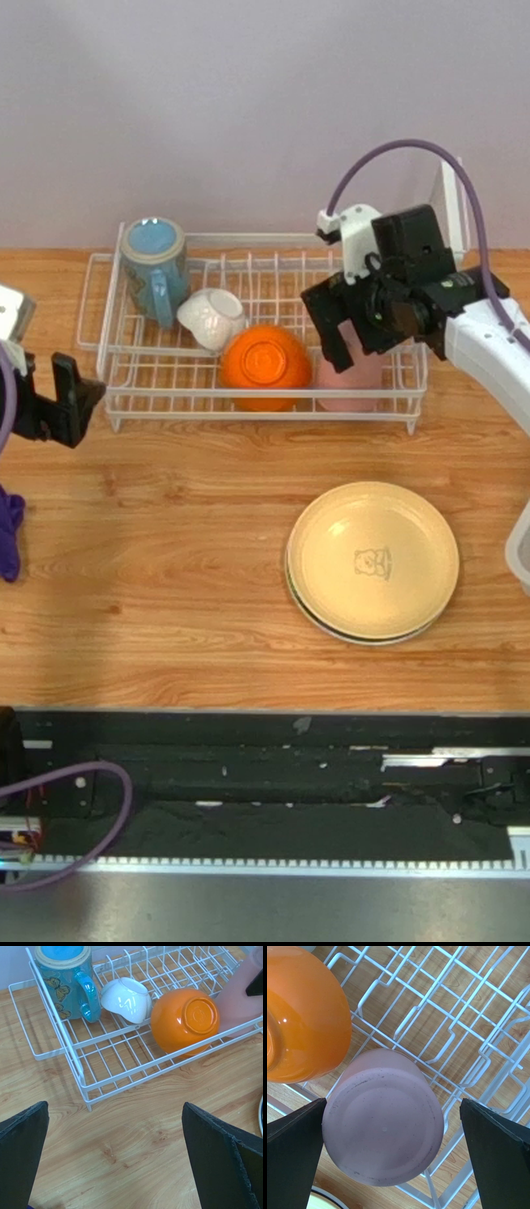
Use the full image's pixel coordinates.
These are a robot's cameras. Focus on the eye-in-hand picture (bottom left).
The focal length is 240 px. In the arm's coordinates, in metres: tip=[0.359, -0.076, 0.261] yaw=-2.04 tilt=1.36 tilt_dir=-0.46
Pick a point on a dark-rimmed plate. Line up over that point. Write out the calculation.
Dark-rimmed plate: pixel (261, 1110)
Spot straight below the gripper: (115, 1167)
Error right in the image: about 0.241 m
Error up in the image: about 0.088 m
Image right, in the arm's axes = (cos(yaw), sin(yaw)) = (cos(-2.04), sin(-2.04)) = (-0.452, -0.892)
Image up, in the arm's axes = (-sin(yaw), cos(yaw)) = (0.892, -0.452)
Move = error right * image right + error up * image up = 0.241 * (-0.452, -0.892) + 0.088 * (0.892, -0.452) = (-0.030, -0.255) m
New position = tip + move = (0.359, -0.076) + (-0.030, -0.255) = (0.329, -0.331) m
Distance to move = sqrt((-0.030)^2 + (-0.255)^2) = 0.257 m
Lined up to begin with (within 0.02 m)? 0.257 >= 0.02, so no
